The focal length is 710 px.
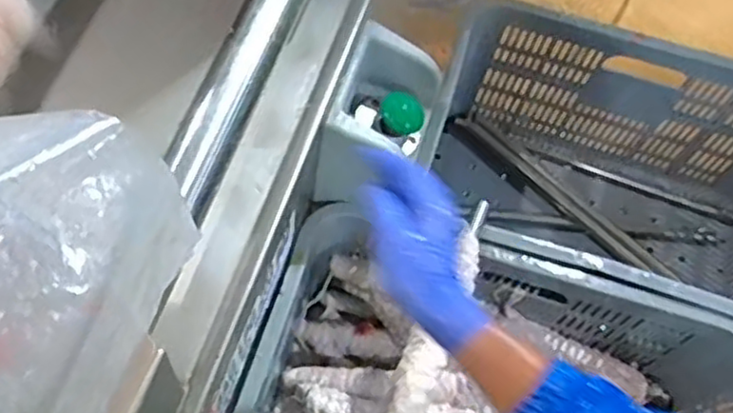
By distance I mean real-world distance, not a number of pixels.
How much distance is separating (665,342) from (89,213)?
751 millimetres

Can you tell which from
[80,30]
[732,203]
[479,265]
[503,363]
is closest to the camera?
[503,363]

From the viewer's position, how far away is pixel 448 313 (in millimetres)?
528

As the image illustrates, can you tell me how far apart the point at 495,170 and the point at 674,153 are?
270mm

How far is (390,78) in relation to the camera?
810 mm

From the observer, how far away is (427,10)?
2005 millimetres

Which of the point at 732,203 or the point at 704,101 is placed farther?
the point at 732,203

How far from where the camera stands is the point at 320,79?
0.722 metres

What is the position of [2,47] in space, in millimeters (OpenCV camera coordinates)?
(-246, -108, 470)

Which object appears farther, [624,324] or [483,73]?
[483,73]

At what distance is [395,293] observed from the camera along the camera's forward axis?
1.758 ft

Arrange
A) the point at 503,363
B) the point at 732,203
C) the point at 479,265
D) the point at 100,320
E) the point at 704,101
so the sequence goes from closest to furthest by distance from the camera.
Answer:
the point at 100,320, the point at 503,363, the point at 479,265, the point at 704,101, the point at 732,203

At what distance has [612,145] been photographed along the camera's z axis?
117.4 centimetres

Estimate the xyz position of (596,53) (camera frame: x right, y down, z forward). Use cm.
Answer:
(31.3, -20.8, 102.3)

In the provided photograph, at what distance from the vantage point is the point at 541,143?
1.182 m

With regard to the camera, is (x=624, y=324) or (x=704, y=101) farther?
(x=704, y=101)

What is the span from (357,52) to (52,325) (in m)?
0.515

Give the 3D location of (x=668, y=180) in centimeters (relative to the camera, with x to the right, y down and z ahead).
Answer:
(48.5, -4.0, 120.0)

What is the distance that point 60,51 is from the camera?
0.716m

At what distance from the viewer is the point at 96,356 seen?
36.0cm

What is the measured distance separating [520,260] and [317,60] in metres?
0.318

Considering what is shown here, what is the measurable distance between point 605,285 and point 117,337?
595mm

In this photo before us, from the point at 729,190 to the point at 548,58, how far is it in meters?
0.384
